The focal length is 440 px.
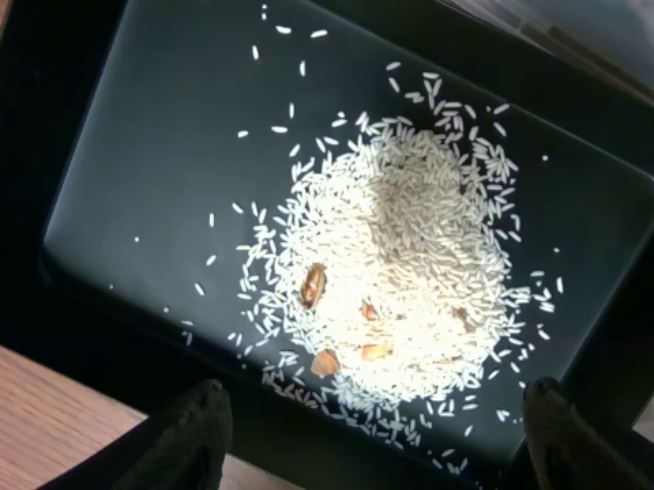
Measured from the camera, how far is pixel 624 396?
0.17 metres

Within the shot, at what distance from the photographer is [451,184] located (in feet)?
0.62

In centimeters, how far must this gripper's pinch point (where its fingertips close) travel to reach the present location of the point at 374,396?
12.3

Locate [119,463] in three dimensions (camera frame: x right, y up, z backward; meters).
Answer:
(-0.029, -0.031, -0.064)

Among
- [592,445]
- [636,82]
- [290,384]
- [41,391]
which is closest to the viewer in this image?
[592,445]

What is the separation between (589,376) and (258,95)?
0.634 feet

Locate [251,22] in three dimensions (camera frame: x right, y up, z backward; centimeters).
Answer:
(-3.2, 9.5, -19.3)

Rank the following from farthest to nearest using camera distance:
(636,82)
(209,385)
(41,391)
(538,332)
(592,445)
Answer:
(41,391) > (538,332) > (636,82) > (209,385) > (592,445)

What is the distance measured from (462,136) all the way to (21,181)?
19.0 centimetres

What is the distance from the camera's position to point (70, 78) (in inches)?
7.73

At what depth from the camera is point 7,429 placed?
0.817 feet

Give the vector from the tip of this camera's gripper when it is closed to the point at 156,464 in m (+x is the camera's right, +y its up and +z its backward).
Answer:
(-0.035, 0.000, 0.024)

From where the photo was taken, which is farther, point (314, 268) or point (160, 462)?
point (314, 268)

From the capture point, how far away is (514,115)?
181mm

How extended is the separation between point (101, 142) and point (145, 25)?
0.06m

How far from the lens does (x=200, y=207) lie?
0.685ft

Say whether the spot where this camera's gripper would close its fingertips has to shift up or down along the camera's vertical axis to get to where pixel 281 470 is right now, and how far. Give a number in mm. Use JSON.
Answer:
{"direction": "down", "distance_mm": 57}

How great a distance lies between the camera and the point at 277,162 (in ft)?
0.66

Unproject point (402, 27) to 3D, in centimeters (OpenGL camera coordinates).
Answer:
(3.0, 8.5, -17.0)

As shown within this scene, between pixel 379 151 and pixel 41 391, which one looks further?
pixel 41 391

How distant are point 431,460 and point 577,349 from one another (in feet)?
0.29

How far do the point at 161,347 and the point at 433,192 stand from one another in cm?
14.8

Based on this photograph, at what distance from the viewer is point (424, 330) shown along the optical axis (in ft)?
0.64

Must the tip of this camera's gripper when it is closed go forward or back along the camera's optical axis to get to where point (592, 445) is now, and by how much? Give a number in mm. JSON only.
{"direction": "back", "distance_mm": 33}

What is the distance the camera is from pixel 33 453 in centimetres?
25.0

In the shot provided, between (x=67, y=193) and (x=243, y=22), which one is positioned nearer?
(x=243, y=22)

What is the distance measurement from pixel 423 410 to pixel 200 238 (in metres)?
0.13
